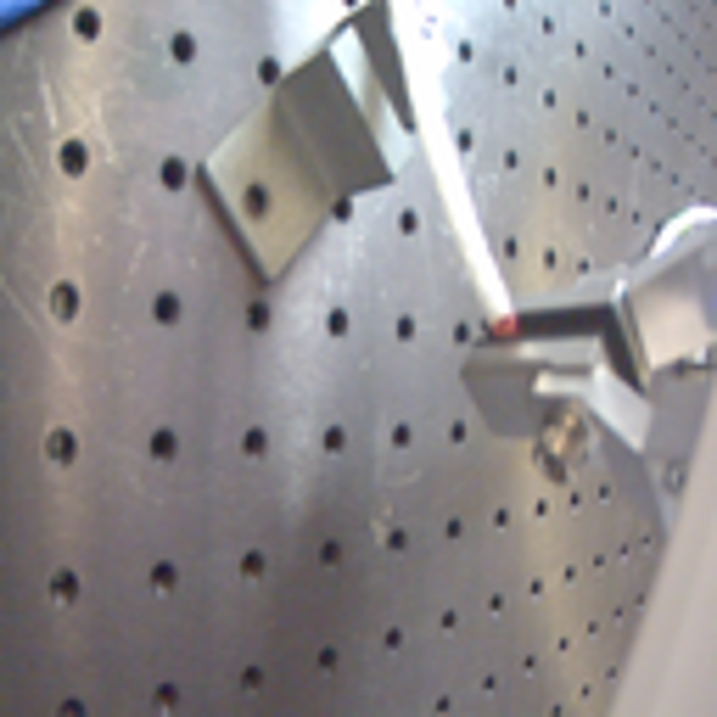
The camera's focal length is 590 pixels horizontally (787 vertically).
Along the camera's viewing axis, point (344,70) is 13 cm out.
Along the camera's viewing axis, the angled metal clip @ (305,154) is 16 cm out.
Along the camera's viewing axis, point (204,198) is 14 cm out.
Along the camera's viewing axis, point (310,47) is 16 cm out.
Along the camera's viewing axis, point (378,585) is 18 cm out.
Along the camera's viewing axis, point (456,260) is 20 cm out.
